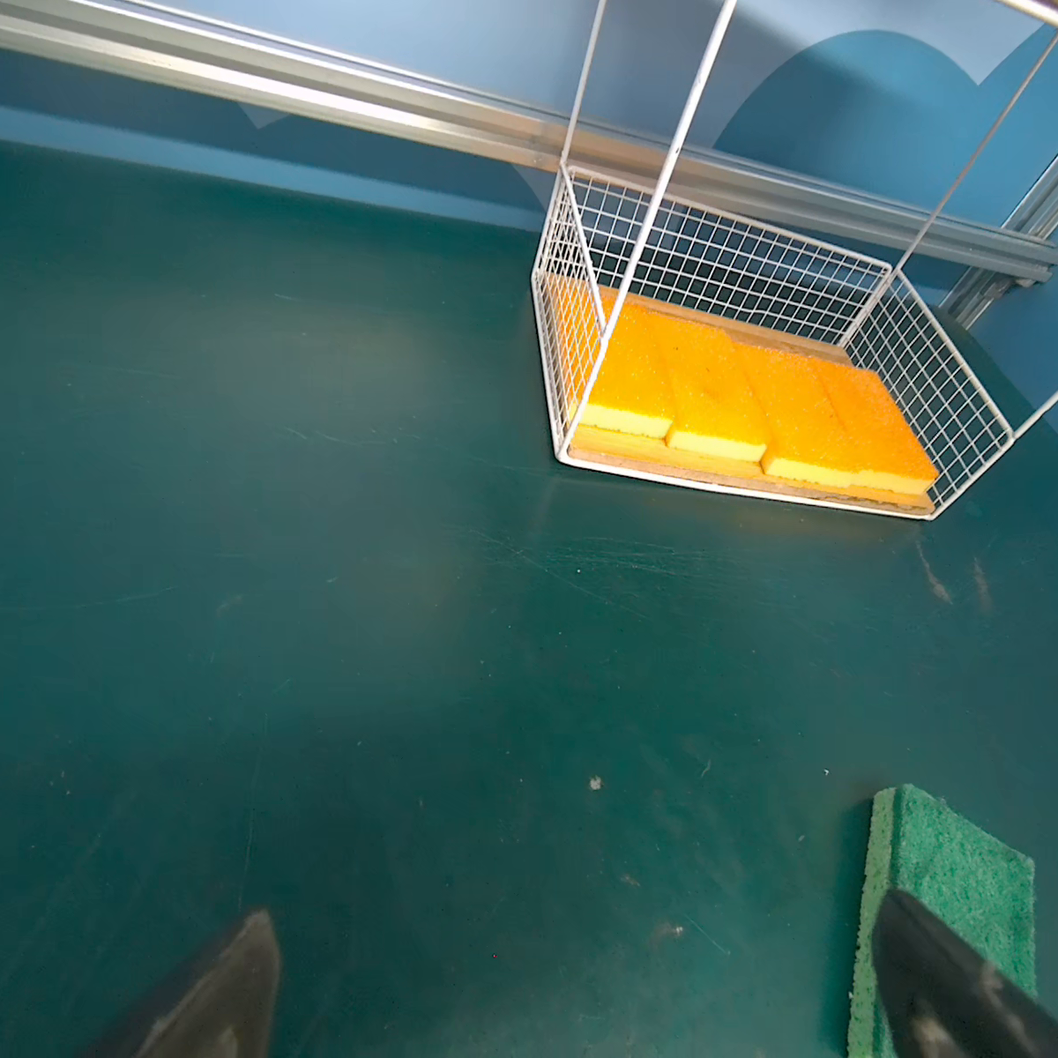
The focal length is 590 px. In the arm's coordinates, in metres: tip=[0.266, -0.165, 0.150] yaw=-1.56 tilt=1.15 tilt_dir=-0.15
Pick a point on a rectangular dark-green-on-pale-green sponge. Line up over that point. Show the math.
Rectangular dark-green-on-pale-green sponge: at (937, 857)
Spot straight below the gripper: (442, 969)
Gap right in the image ≈ 0.212 m
Gap up in the image ≈ 0.041 m
Image right, in the arm's axes = (cos(yaw), sin(yaw)) = (cos(-1.56), sin(-1.56)) = (0.011, -1.000)
Image up, in the arm's axes = (-sin(yaw), cos(yaw)) = (1.000, 0.011)
Move = gap right * image right + gap up * image up = 0.212 * (0.011, -1.000) + 0.041 * (1.000, 0.011) = (0.043, -0.212) m
Goal = tip + move = (0.266, -0.165) + (0.043, -0.212) = (0.309, -0.377) m
Length of the move = sqrt(0.043^2 + (-0.212)^2) = 0.216 m
Lined up to begin with (within 0.02 m)? 0.216 >= 0.02, so no
